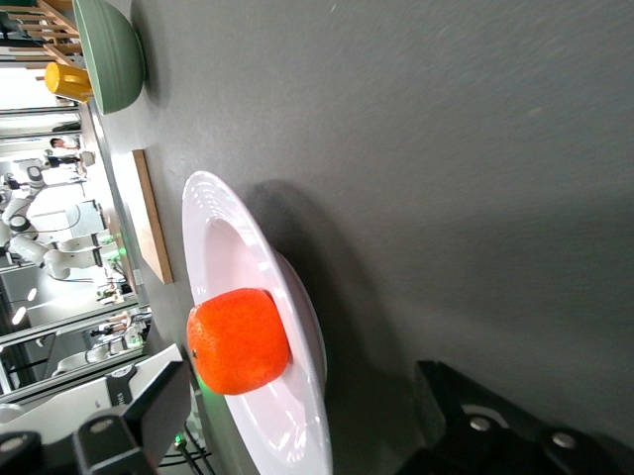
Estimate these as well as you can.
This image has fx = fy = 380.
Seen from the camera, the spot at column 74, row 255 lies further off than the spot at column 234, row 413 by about 207 centimetres.
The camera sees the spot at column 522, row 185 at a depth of 10 centimetres.
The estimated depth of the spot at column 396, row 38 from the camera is 12 centimetres.
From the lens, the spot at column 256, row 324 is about 23 centimetres away.
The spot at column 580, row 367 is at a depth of 10 centimetres.
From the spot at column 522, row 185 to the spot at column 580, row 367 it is 5 centimetres.
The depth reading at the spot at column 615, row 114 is 8 centimetres.
